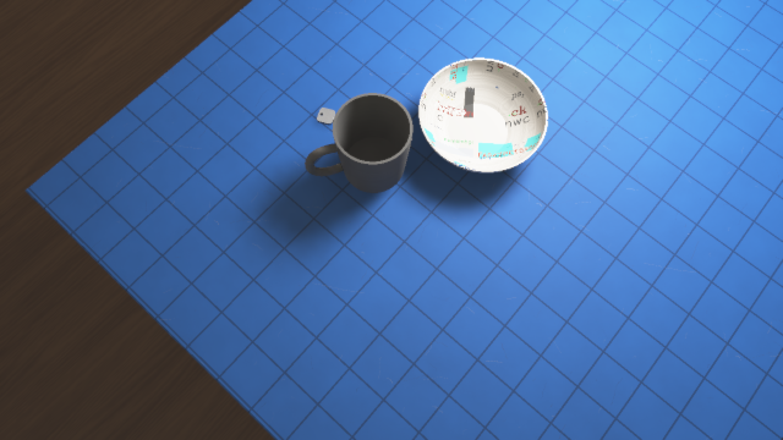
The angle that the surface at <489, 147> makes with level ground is 1°.
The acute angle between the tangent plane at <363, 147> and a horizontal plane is 1°.
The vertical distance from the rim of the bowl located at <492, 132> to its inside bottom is 41 mm.
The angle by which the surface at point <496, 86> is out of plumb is 47°.
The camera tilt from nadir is 20°.
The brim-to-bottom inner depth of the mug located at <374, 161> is 87 mm.
